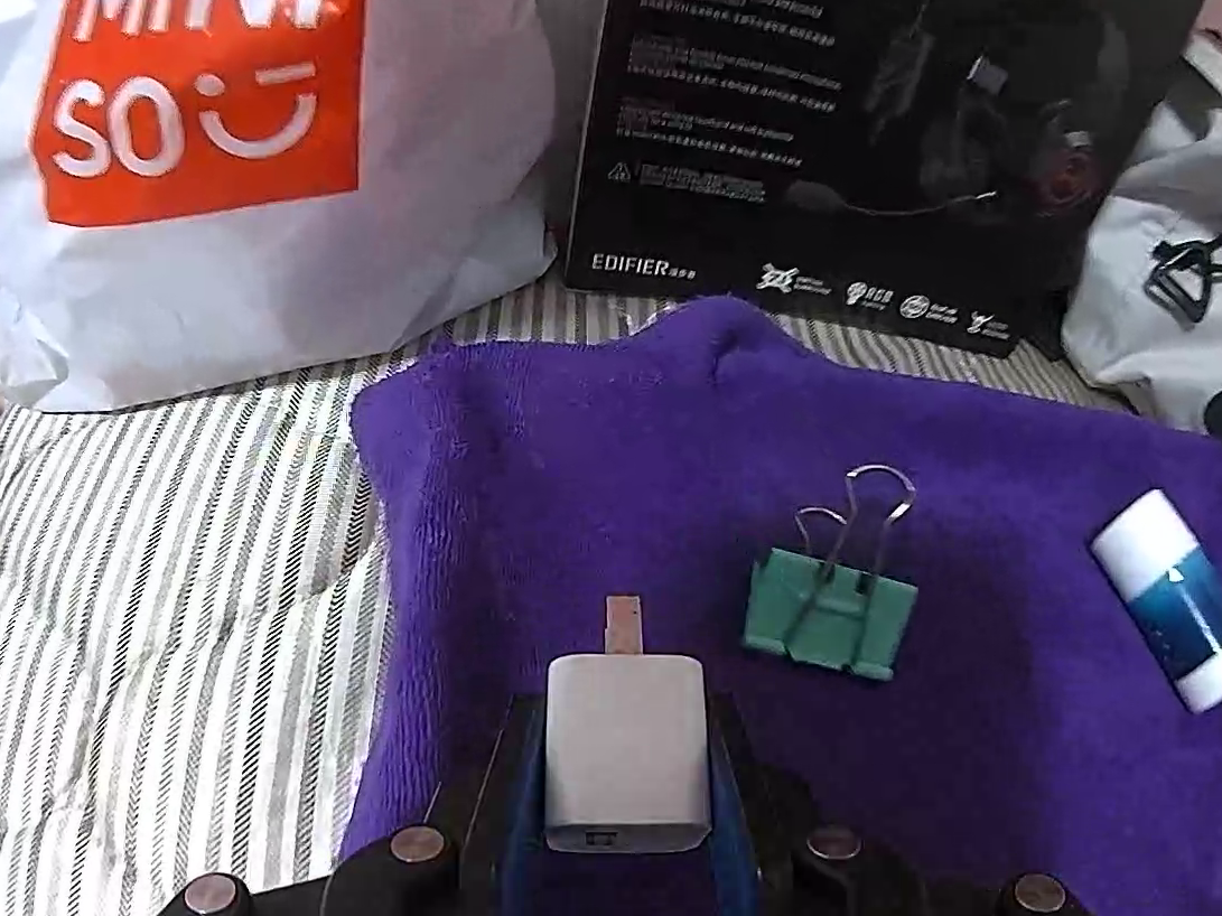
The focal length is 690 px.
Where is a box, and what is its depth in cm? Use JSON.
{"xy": [896, 30], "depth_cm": 16.1}
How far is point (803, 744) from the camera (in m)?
0.161
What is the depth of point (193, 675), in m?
0.152
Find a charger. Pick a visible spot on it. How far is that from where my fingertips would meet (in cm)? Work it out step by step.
Where the fingertips would meet: pixel (620, 717), depth ≈ 13.1 cm
Charger: pixel (628, 784), depth ≈ 9.8 cm
Forward = object depth - fingertip depth = 9.8 - 13.1 = -3.3 cm
Right of the fingertips ≈ 0.1 cm
Down from the fingertips ≈ 0.2 cm
Total distance = √(forward² + right² + down²) = √((-3.3)² + 0.1² + 0.2²) = 3.3 cm
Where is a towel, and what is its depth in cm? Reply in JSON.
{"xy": [541, 480], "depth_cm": 17.7}
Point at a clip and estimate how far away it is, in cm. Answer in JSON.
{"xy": [814, 611], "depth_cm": 16.8}
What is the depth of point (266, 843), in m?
0.133
